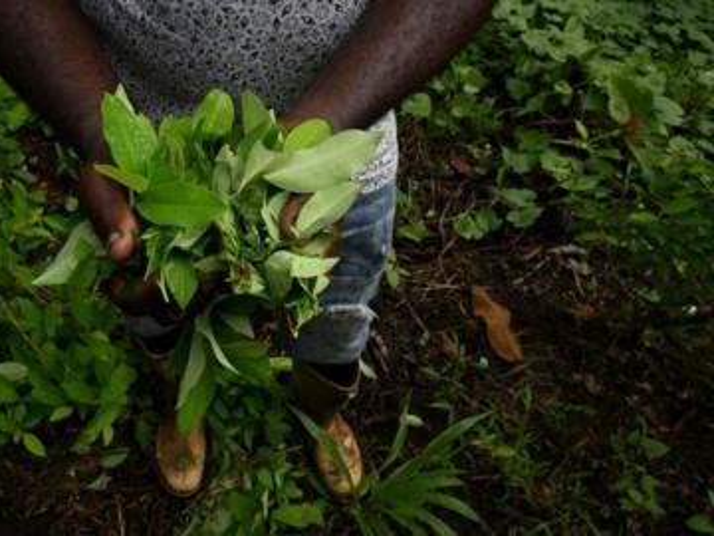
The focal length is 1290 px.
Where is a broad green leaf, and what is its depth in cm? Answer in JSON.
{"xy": [324, 163], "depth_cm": 121.0}
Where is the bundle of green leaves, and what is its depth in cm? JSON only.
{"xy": [227, 223], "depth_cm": 120.5}
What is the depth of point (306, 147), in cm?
122.1
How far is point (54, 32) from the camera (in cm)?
133.7
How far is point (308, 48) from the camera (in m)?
1.363
